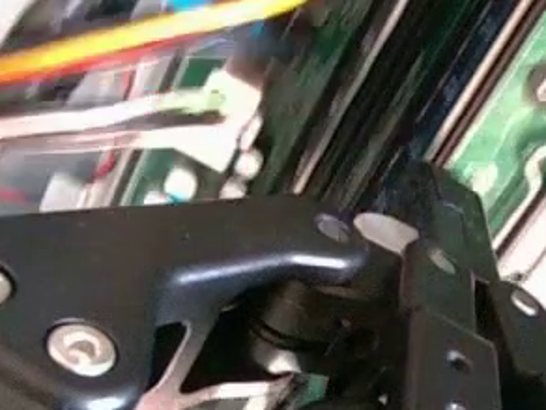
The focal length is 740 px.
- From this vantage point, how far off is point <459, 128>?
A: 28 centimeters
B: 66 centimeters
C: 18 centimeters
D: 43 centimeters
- C
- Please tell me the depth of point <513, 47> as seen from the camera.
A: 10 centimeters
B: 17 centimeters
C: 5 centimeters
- B
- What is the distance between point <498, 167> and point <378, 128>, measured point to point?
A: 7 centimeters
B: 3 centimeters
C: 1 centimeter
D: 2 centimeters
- B
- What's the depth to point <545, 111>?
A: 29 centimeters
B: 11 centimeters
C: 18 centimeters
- C
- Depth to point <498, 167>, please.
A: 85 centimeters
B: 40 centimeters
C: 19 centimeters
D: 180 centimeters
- C
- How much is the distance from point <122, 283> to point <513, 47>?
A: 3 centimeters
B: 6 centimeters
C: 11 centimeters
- C
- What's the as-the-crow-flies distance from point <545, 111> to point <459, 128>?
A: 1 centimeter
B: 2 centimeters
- B
